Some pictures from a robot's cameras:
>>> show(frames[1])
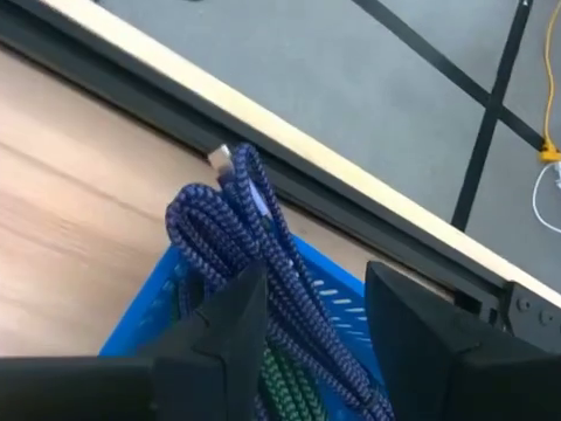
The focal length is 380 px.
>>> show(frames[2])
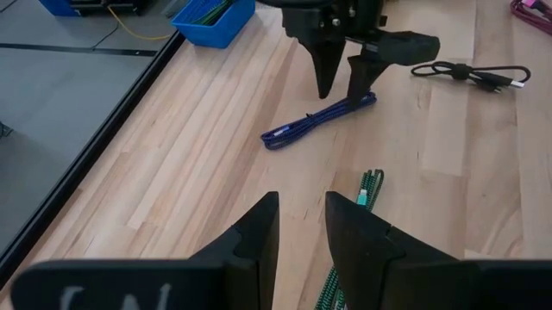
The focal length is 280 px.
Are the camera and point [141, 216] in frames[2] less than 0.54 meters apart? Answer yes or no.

Yes.

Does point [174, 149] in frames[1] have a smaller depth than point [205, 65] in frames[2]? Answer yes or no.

Yes.

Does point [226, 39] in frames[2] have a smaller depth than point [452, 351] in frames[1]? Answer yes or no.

No.

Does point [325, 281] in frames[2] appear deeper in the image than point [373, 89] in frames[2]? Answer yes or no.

No.

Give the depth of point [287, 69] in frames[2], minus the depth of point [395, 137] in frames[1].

-0.824 meters.

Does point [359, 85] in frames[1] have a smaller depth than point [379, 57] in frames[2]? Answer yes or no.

No.

